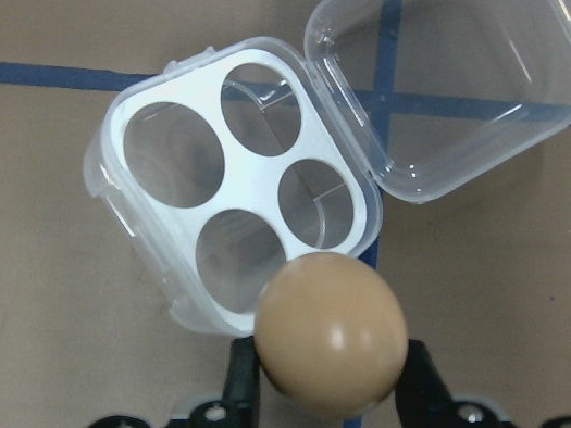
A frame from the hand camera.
[INFO] depth of point [390, 134]: 262 mm
[INFO] the brown egg at [330, 332] range from camera: 129 mm
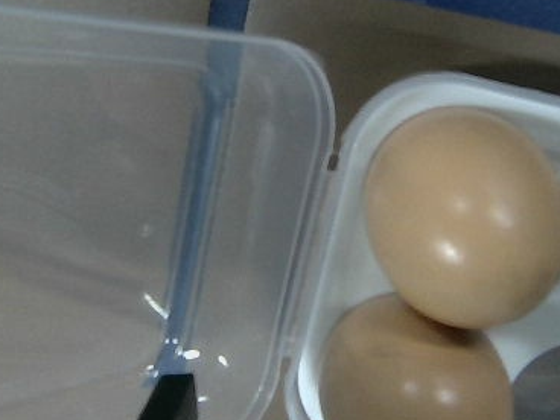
[INFO] depth of point [467, 41]: 178 mm
[INFO] point [297, 416] range from camera: 179 mm
